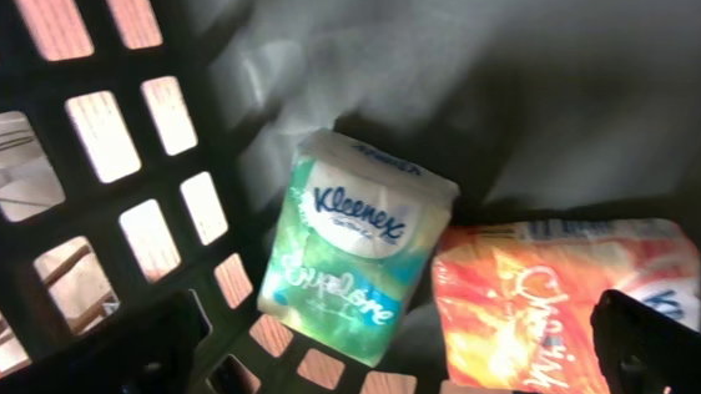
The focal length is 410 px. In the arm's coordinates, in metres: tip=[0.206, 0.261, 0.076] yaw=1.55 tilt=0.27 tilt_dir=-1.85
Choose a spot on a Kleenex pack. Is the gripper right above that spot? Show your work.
Kleenex pack: pixel (367, 203)
Where the gripper would land: (417, 237)
Error right in the picture ≈ -0.015 m
Error up in the picture ≈ 0.011 m
Picture right, in the arm's axes = (cos(yaw), sin(yaw)) = (cos(1.55), sin(1.55)) = (0.021, 1.000)
Picture up, in the arm's axes = (-sin(yaw), cos(yaw)) = (-1.000, 0.021)
Move = error right * picture right + error up * picture up = -0.015 * (0.021, 1.000) + 0.011 * (-1.000, 0.021) = (-0.011, -0.015) m
New position = tip + move = (0.206, 0.261) + (-0.011, -0.015) = (0.195, 0.246) m
Length of the move = sqrt((-0.011)^2 + (-0.015)^2) = 0.019 m
Lined up (within 0.02 m)? 0.019 < 0.02, so yes
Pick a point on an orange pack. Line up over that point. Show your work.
Orange pack: pixel (525, 274)
Where the gripper would land: (417, 237)
Error right in the picture ≈ 0.034 m
Error up in the picture ≈ -0.007 m
Picture right, in the arm's axes = (cos(yaw), sin(yaw)) = (cos(1.55), sin(1.55)) = (0.021, 1.000)
Picture up, in the arm's axes = (-sin(yaw), cos(yaw)) = (-1.000, 0.021)
Move = error right * picture right + error up * picture up = 0.034 * (0.021, 1.000) + (-0.007) * (-1.000, 0.021) = (0.008, 0.034) m
New position = tip + move = (0.206, 0.261) + (0.008, 0.034) = (0.214, 0.295) m
Length of the move = sqrt(0.008^2 + 0.034^2) = 0.035 m
Lined up before moving (within 0.02 m)? 0.035 >= 0.02, so no
